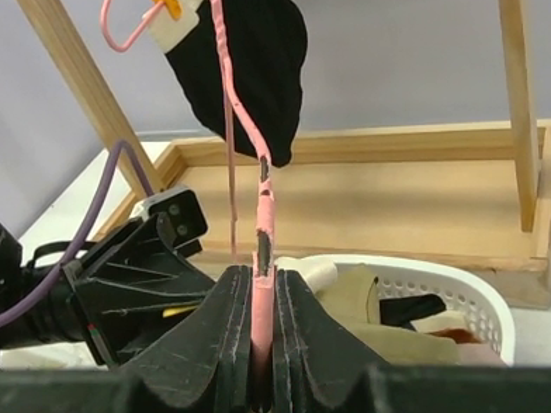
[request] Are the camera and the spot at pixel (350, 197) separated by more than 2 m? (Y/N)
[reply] N.
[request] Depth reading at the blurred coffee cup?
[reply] No blurred coffee cup in view, so I can't say.
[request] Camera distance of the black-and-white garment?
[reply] Its depth is about 0.593 m.
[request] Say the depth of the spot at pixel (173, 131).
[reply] Estimated at 1.068 m.
